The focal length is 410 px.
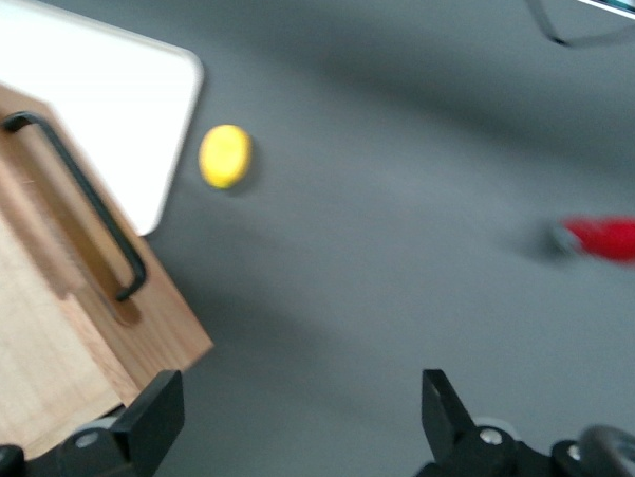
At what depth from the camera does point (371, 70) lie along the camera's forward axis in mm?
551

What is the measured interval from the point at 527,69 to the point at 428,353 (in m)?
0.411

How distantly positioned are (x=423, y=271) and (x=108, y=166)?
46.9 centimetres

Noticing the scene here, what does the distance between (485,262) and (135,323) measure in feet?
1.458

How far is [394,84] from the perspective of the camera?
0.550 meters

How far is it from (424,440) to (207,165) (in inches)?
19.23

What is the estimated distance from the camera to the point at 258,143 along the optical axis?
56.7 cm

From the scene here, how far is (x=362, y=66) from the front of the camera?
551 millimetres

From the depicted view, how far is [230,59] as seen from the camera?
1.845 feet

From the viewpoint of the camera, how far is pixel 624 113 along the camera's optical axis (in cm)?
53.2

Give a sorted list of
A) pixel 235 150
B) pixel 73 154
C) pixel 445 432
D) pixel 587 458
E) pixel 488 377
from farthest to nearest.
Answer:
1. pixel 488 377
2. pixel 235 150
3. pixel 73 154
4. pixel 445 432
5. pixel 587 458

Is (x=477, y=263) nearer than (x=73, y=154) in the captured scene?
No

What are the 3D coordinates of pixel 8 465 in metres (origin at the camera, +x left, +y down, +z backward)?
(0.069, 0.051, -0.091)

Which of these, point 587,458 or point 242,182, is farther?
point 242,182

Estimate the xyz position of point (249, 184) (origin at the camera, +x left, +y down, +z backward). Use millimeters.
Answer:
(95, -76, -572)

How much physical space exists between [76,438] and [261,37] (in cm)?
56.3

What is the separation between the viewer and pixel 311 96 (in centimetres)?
55.8

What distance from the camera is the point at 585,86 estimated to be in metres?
0.534

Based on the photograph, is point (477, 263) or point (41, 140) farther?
point (477, 263)

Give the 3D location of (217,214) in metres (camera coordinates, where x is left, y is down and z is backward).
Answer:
(0.142, -0.034, -0.578)

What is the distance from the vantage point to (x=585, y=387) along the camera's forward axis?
56.0 cm

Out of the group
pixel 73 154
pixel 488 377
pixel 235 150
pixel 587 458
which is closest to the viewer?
pixel 587 458

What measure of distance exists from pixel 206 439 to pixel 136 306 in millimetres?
360
